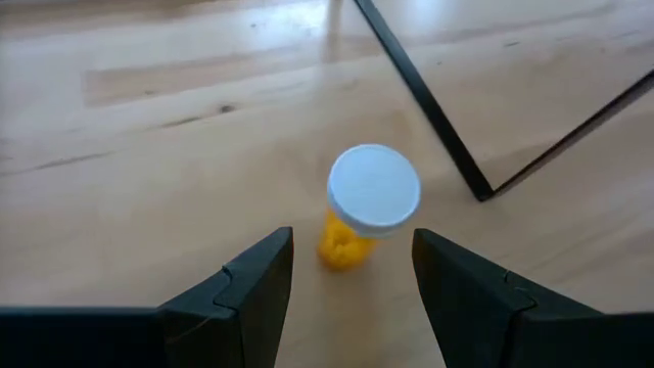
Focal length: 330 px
I need to point straight at the orange medicine bottle seen at column 372, row 199. How much left/right, how much up/down?
(A) 1 mm right; 22 mm down
(B) 1 mm right; 22 mm up
Answer: (B)
